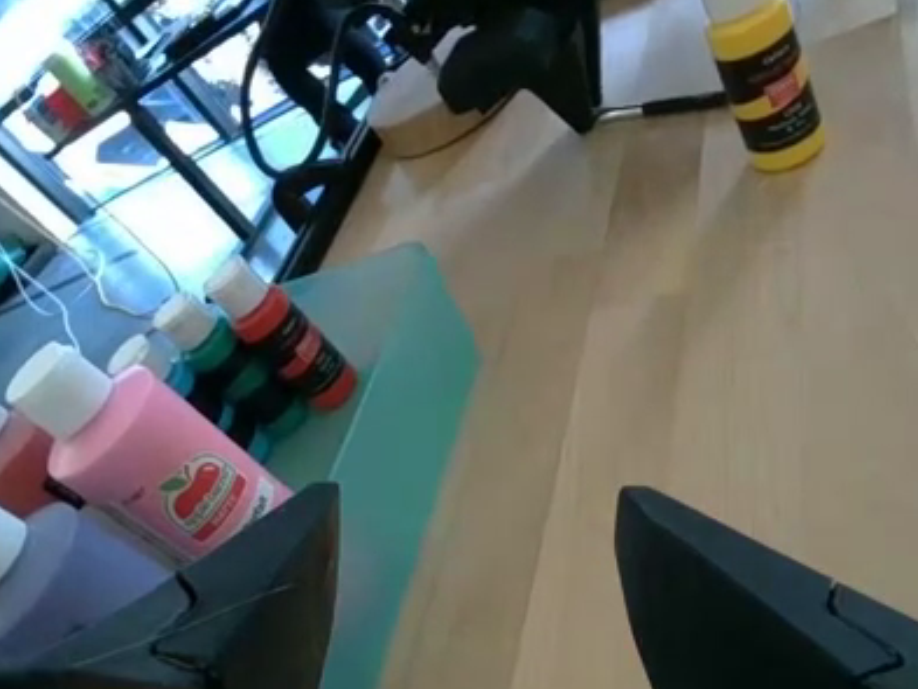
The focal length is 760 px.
Q1. Toward the translucent green tray near 377,447 in the image: is the red paint bottle near 276,330 moved up or down? Format: JSON
A1. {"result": "down"}

Q2. Imagine someone sliding the pink bottle near 143,458 over to the translucent green tray near 377,447. Right or left, in the image? Format: JSON
A2. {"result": "right"}

Q3. Which direction in the image, down or up, should the red paint bottle near 276,330 be moved toward the pink bottle near 143,458? Format: JSON
A3. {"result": "down"}

Q4. Would the red paint bottle near 276,330 need to travel left to come in line with the gripper, which stays still? Format: JSON
A4. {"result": false}

Q5. From where the camera sits, is the pink bottle near 143,458 farther or closer than the red paint bottle near 276,330? Format: JSON
A5. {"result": "closer"}

Q6. Will the fingertips stop short of the translucent green tray near 377,447 if the gripper is pushed forward 15 cm? Format: JSON
A6. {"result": true}

